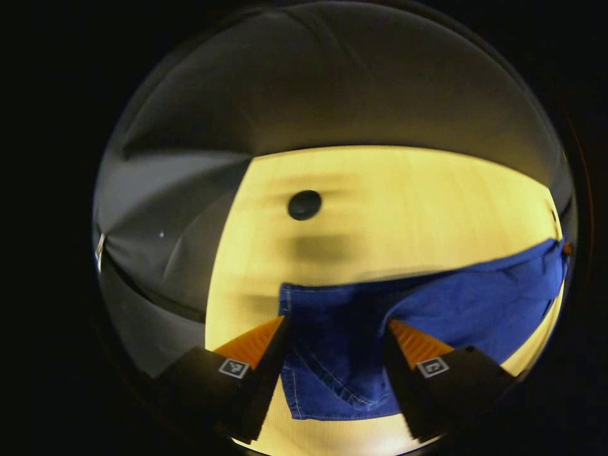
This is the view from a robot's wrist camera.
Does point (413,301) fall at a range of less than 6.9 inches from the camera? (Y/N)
Y
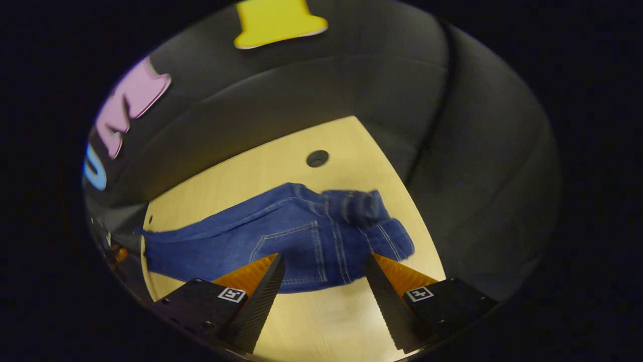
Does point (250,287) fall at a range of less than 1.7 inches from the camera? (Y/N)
N
